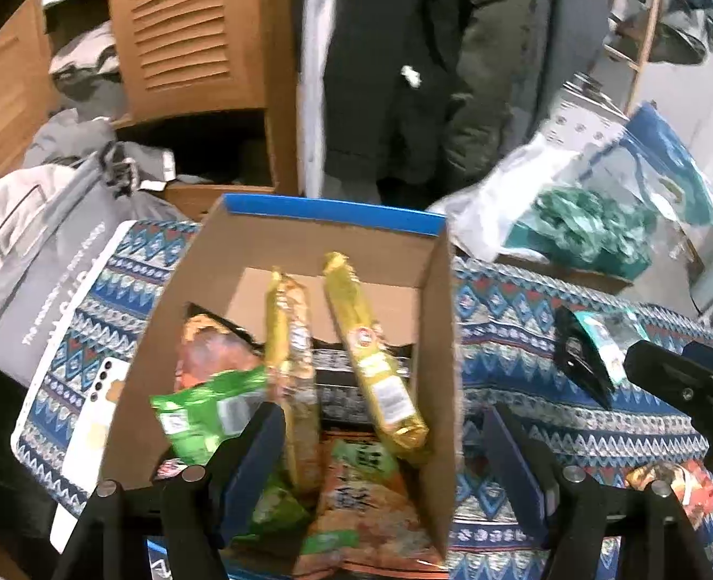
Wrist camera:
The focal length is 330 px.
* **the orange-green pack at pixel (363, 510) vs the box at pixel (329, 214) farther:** box
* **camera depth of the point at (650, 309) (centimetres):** 35
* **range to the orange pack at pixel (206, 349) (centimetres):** 25
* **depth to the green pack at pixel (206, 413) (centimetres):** 17
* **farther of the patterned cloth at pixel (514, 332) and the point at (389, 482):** patterned cloth at pixel (514, 332)
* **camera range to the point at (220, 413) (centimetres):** 17
